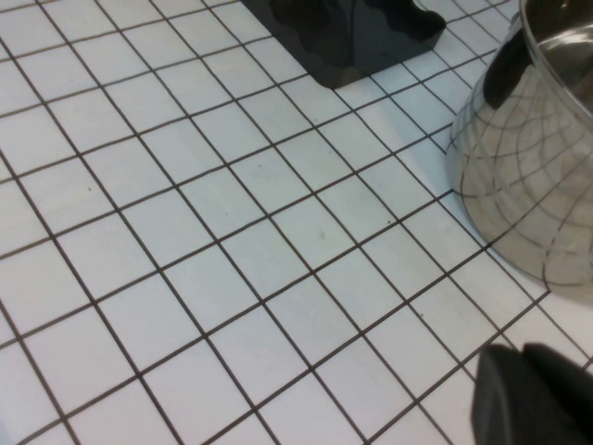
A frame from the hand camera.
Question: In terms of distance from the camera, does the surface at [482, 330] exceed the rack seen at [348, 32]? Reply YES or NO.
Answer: NO

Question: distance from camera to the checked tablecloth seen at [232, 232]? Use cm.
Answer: 35.8 centimeters

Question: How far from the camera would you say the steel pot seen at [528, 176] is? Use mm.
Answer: 341 millimeters

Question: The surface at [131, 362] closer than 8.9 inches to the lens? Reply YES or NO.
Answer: NO

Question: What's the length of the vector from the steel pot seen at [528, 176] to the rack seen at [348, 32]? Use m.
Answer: 0.205 meters

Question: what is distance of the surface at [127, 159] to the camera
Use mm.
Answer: 370 millimeters

